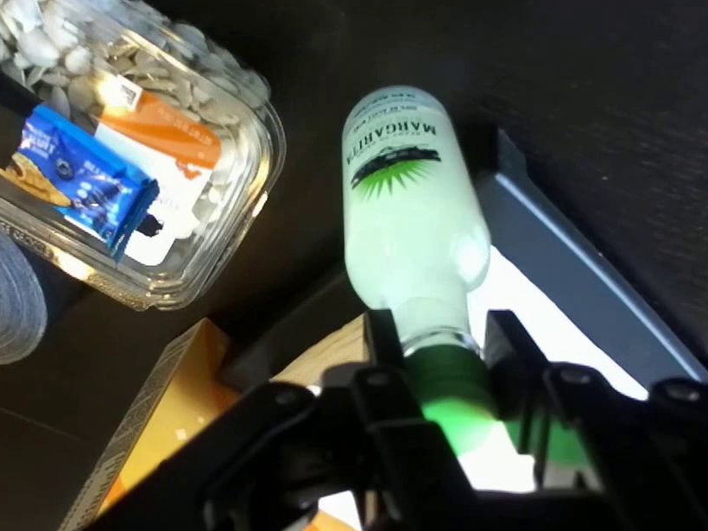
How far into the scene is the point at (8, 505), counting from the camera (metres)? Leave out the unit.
0.620
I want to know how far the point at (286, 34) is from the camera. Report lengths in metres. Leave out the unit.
0.309
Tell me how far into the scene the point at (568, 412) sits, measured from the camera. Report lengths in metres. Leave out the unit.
0.116
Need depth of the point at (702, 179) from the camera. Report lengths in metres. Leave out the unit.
0.319
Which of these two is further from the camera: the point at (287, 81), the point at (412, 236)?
point at (287, 81)
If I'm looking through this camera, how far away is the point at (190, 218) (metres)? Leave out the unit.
0.286
